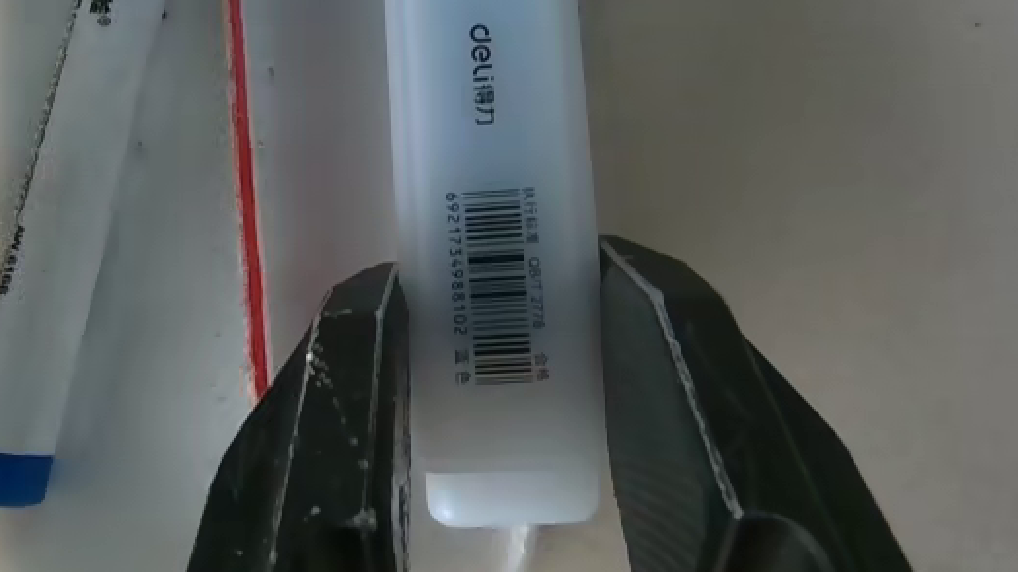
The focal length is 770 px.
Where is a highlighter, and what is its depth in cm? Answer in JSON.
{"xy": [485, 144], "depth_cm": 9.3}
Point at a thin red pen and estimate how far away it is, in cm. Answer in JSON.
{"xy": [240, 144], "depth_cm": 12.0}
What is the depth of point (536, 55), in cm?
9.4
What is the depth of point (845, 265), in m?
0.125
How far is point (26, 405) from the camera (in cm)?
11.3
